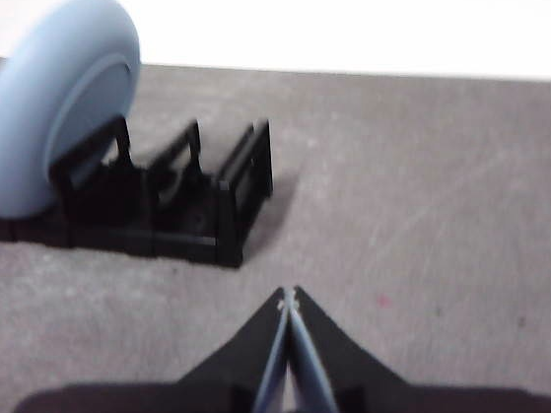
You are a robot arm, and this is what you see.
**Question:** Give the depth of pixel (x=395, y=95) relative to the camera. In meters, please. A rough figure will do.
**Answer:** The depth is 0.65 meters.

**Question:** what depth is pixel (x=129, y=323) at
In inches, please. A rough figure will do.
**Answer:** About 12 inches.

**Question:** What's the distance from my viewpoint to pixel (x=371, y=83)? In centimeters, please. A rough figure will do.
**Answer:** Approximately 70 centimeters.

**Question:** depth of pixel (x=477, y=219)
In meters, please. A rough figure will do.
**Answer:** Somewhere near 0.39 meters.

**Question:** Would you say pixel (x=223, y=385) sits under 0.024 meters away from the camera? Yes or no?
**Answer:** no

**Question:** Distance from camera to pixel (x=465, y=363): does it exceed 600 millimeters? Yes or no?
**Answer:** no

